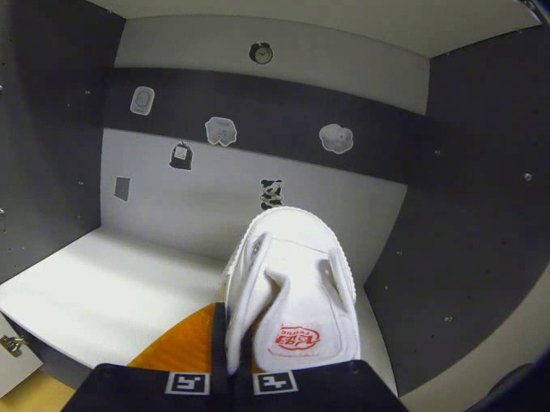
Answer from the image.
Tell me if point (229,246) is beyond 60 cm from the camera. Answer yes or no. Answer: No
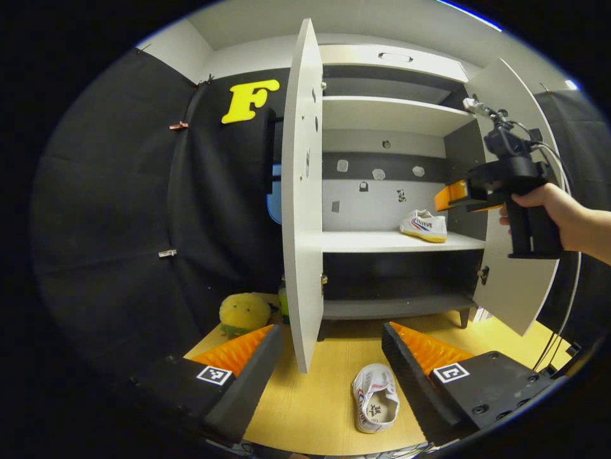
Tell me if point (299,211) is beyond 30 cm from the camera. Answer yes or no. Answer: No
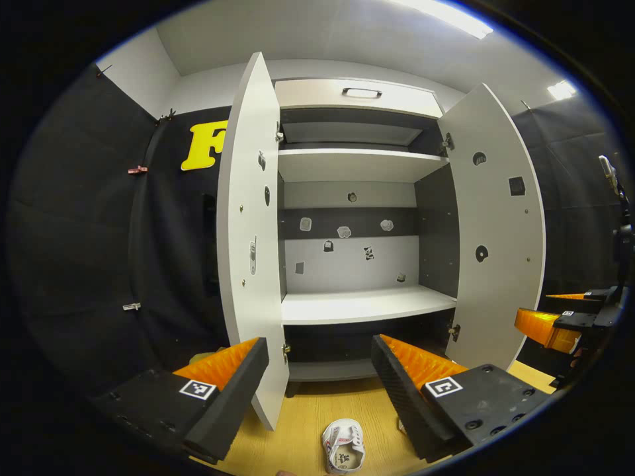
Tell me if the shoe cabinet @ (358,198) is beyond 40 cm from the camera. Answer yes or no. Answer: Yes
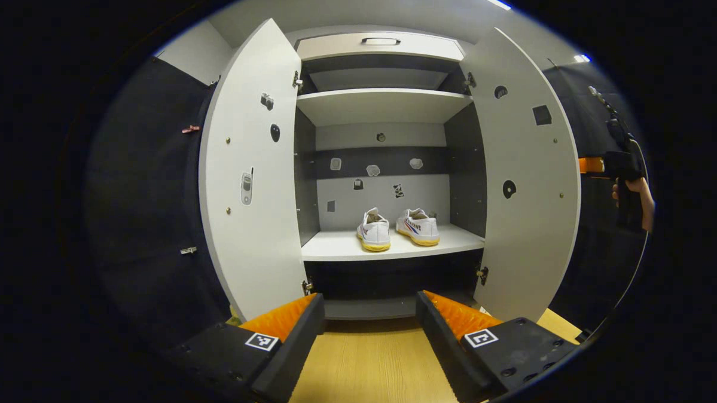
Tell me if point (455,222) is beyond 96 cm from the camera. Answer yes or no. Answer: No
